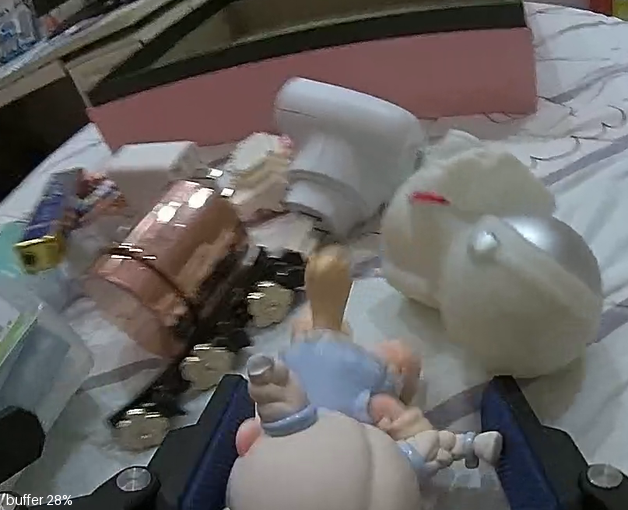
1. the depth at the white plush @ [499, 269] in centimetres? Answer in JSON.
{"estimate_cm": 9.8}
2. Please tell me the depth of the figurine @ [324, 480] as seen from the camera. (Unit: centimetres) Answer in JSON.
{"estimate_cm": 7.5}
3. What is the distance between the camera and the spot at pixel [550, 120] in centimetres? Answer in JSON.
{"estimate_cm": 20.0}
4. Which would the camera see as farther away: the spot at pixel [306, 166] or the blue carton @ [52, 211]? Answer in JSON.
{"estimate": "blue carton @ [52, 211]"}
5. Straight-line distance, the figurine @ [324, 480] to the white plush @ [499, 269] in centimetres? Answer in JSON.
{"estimate_cm": 5.7}
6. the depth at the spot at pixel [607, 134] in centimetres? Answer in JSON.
{"estimate_cm": 18.1}
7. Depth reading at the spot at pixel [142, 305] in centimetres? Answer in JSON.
{"estimate_cm": 15.0}
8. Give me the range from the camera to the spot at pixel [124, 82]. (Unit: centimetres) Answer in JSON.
{"estimate_cm": 27.0}
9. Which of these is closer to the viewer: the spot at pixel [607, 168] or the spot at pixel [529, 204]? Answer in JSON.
{"estimate": "spot at pixel [529, 204]"}
